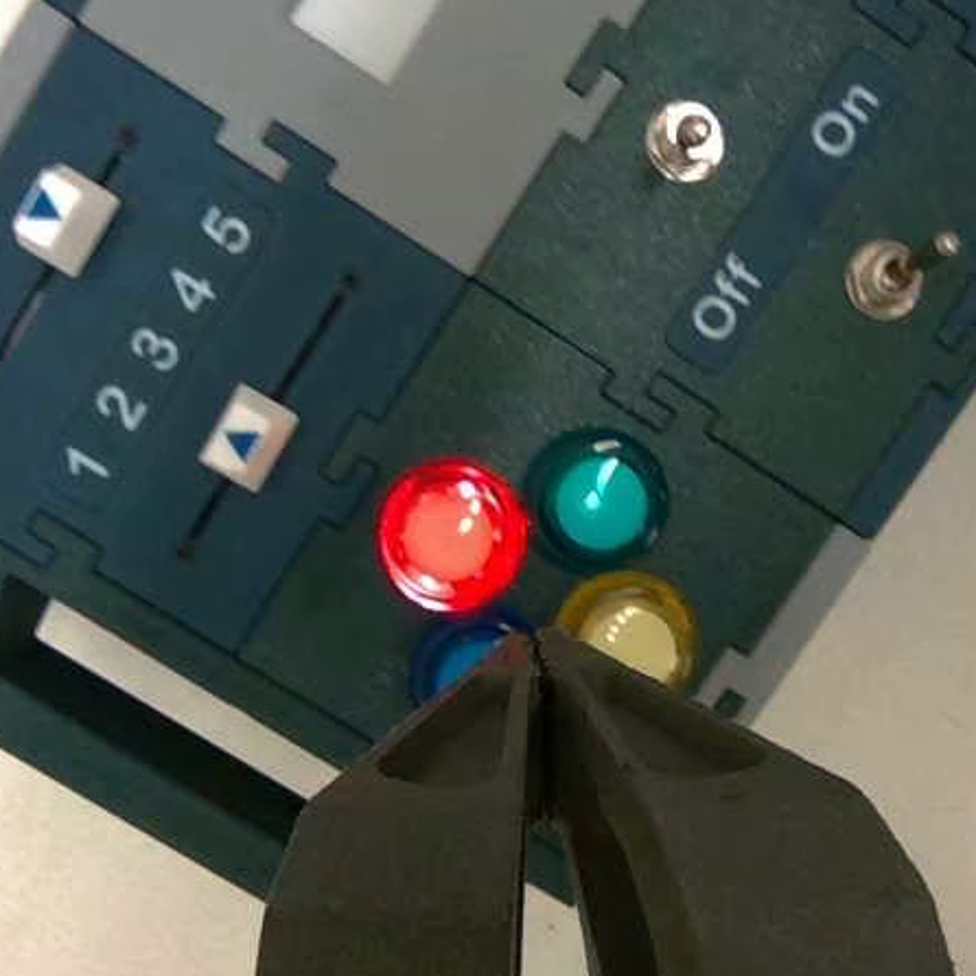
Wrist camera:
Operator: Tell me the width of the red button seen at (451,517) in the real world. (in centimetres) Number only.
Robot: 3.3
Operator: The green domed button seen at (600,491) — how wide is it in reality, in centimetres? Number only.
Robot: 2.1
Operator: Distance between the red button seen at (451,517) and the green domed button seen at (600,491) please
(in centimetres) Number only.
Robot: 3.3
